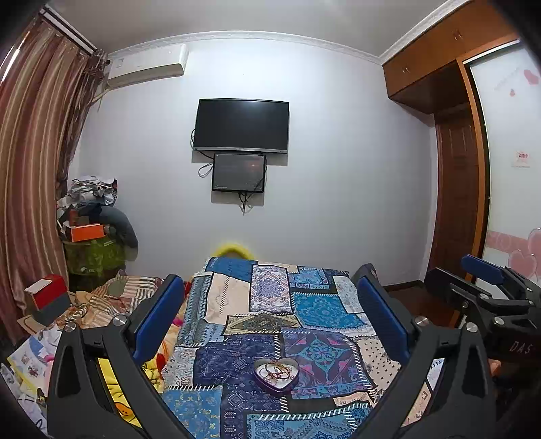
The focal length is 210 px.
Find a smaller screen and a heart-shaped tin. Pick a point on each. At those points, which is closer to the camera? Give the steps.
Smaller screen: pixel (238, 172), depth ≈ 150.4 cm
Heart-shaped tin: pixel (276, 370), depth ≈ 35.9 cm
Comparison: 35.9 < 150.4
Answer: heart-shaped tin
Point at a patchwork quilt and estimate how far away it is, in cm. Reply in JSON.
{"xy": [270, 320], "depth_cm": 59.5}
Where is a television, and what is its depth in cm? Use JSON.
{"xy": [242, 126], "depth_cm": 146.6}
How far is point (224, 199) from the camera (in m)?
1.597
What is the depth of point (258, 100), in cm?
145.3
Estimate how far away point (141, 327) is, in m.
0.067
